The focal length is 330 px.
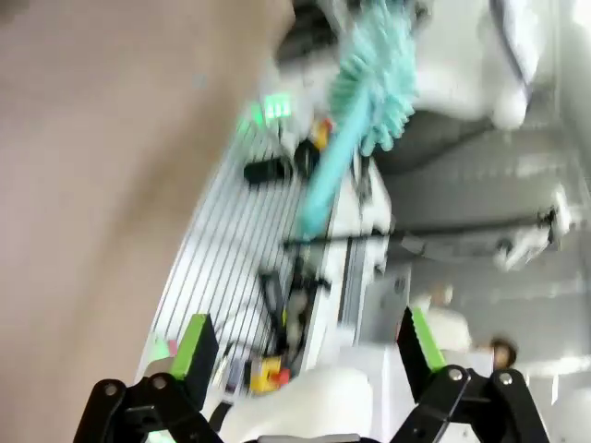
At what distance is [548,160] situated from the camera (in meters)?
2.448

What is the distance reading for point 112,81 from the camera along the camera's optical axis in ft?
1.223

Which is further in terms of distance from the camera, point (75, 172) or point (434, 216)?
point (434, 216)

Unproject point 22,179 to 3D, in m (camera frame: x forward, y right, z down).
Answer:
(0.271, -0.293, -0.050)

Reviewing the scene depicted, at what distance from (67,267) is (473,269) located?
2.853 meters

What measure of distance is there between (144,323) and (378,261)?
3.807 ft

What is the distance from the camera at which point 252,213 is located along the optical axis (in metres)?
0.869

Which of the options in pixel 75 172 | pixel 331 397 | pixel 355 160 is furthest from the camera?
pixel 355 160

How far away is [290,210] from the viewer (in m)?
1.032

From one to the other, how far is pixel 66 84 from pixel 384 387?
817 millimetres

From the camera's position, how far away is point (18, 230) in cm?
26.5

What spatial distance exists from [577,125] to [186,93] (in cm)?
356.9

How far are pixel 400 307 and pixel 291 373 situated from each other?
46.5 cm

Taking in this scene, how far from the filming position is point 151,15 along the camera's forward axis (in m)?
0.422

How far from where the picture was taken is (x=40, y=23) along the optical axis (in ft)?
0.872

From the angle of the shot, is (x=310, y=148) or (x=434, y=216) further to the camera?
(x=434, y=216)

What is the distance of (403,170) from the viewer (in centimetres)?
339.3

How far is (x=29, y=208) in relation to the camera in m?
0.278

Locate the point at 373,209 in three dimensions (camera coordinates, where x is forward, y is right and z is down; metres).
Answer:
(1.436, 0.337, -0.072)

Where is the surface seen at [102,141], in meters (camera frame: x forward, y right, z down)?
(0.364, -0.245, -0.107)

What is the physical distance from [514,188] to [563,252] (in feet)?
2.462

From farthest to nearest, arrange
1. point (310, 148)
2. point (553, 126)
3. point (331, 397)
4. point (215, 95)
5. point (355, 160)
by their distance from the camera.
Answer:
point (553, 126), point (355, 160), point (310, 148), point (215, 95), point (331, 397)
